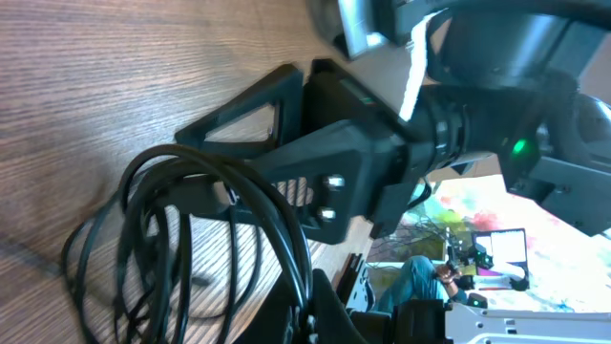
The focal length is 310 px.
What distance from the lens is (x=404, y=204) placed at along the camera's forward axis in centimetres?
15.1

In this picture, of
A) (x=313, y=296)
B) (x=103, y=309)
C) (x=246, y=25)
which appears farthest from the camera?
(x=246, y=25)

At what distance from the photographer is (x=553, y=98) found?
0.531ft

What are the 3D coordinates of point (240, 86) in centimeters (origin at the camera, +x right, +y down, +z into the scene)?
(-7.0, -9.1, 32.8)

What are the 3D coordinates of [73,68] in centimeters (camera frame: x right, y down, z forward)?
(-14.3, -6.4, 18.8)

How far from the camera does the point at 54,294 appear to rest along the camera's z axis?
0.17m

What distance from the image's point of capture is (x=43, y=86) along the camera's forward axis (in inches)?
6.84

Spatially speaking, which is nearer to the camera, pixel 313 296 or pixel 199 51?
pixel 313 296

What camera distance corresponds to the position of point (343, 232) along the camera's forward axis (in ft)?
0.50

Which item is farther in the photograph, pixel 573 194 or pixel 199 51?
pixel 199 51

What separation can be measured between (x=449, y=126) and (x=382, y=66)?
2.19 inches

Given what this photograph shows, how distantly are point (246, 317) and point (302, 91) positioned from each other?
0.758ft

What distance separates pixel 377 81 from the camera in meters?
0.15

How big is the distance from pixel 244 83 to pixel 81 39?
6.37 inches

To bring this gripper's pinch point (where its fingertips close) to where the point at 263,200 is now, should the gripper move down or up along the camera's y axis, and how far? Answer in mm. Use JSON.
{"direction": "up", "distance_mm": 25}

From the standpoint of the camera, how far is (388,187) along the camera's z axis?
0.462ft

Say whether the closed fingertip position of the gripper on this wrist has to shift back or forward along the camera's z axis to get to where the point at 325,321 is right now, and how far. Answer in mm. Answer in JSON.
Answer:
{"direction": "back", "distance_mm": 34}

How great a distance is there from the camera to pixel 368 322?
40.7cm

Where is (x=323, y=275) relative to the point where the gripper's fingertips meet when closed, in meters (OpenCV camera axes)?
(0.006, -0.005, -0.008)

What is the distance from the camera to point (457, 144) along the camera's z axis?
6.88 inches

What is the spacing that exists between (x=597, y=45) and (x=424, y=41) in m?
0.09

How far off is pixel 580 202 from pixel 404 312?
283 millimetres

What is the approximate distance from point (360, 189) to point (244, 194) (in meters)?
0.06

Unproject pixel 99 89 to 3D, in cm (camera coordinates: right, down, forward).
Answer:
(-13.5, -5.5, 20.1)

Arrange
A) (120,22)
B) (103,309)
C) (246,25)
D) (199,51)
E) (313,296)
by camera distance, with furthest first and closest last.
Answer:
(246,25)
(199,51)
(120,22)
(103,309)
(313,296)

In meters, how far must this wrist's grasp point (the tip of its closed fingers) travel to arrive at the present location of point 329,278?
0.40

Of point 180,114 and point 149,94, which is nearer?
point 149,94
